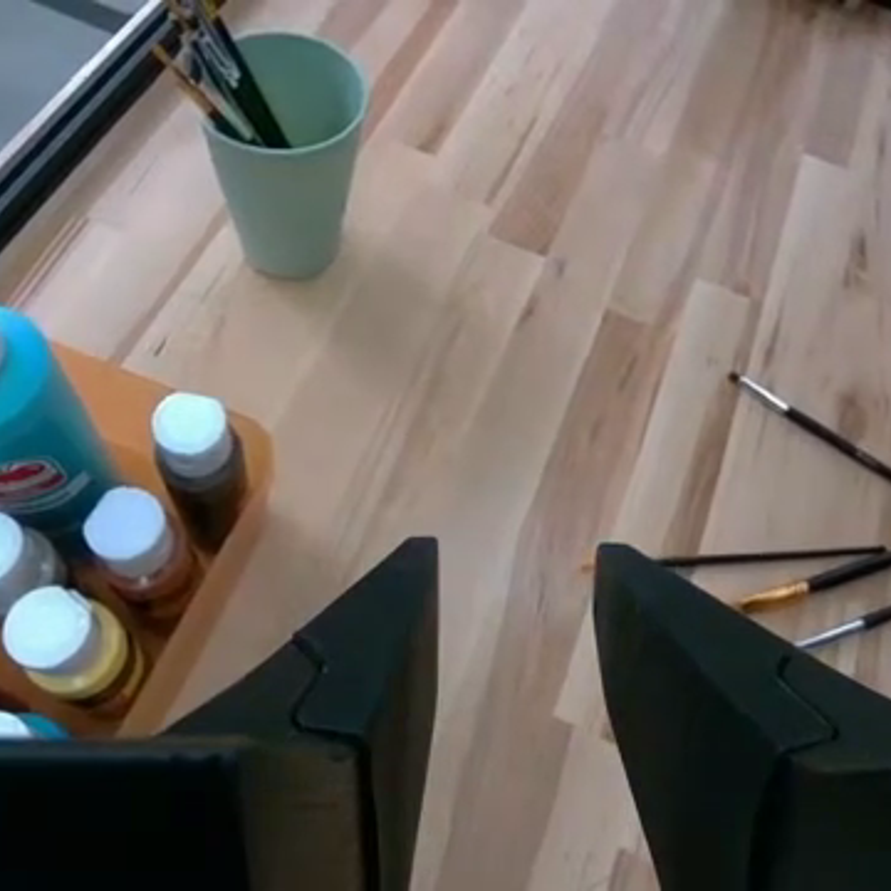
Is the green cup inside 740 mm of the manipulator's finger tips? Answer yes or no.
yes
Is the paintbrush @ (743,382) inside 200 mm of the manipulator's finger tips? Answer yes or no.
no
